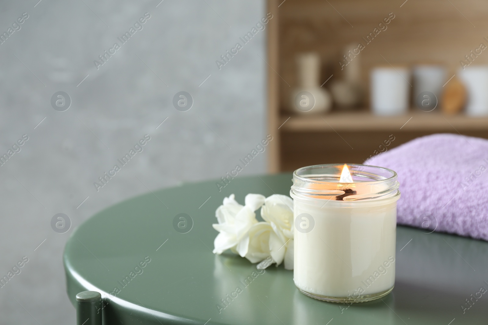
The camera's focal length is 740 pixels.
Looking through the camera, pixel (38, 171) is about 1.466 m away.
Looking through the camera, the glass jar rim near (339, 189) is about 0.561 m away.
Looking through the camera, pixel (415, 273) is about 0.618 m away.
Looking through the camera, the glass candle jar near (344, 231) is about 0.554 m away.
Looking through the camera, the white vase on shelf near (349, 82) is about 1.602 m away.
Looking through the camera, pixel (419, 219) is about 0.721 m away.
